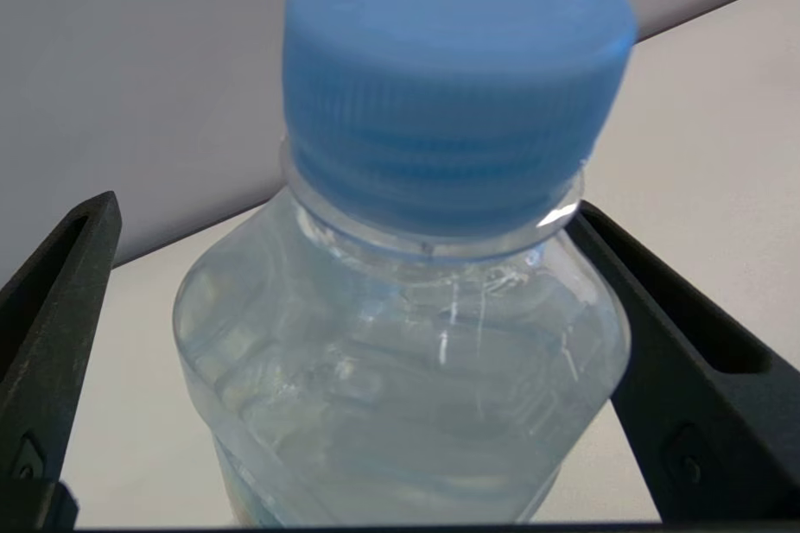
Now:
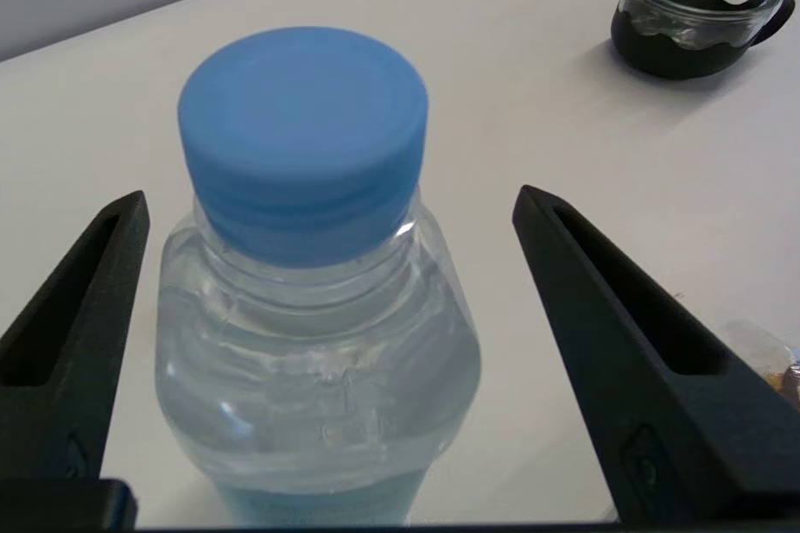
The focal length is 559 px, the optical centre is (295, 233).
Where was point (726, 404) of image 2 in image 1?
on the gripper
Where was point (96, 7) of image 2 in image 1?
hidden
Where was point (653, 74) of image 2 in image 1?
out of view
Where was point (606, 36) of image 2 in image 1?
out of view
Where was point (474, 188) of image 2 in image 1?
out of view
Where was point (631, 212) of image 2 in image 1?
out of view
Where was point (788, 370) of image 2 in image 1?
out of view
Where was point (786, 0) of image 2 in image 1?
out of view
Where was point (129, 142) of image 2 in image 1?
out of view
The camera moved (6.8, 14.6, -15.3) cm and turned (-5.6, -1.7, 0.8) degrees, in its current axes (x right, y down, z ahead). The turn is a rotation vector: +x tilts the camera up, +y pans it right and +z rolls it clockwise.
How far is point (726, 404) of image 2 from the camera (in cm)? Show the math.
In image 1: it moves with the camera, so can't triangulate
Depth by eye ≈ 7.2 cm
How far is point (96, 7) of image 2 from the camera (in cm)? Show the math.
In image 1: hidden, so can't triangulate
Depth by eye ≈ 41.2 cm
